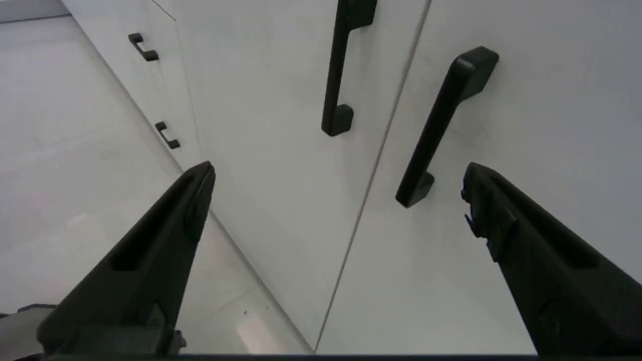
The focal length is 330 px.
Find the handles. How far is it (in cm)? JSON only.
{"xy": [440, 126], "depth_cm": 15.4}
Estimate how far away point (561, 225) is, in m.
0.083
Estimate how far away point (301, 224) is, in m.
0.395
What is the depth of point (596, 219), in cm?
13.9
